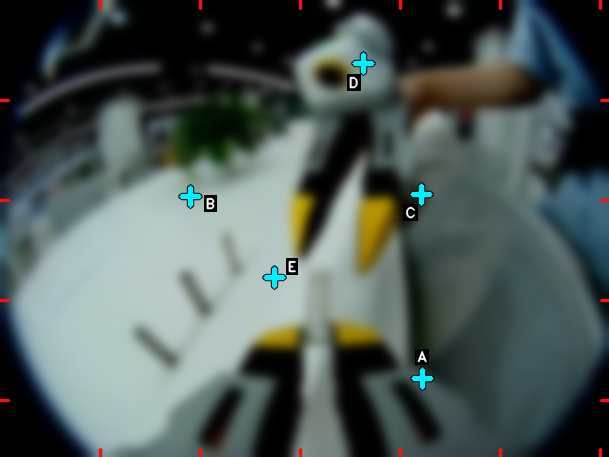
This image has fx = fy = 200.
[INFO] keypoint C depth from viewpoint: 81 centimetres
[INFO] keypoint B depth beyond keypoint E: 25 centimetres
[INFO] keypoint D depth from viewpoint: 10 centimetres
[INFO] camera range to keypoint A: 5 centimetres
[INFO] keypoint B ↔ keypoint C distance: 91 centimetres
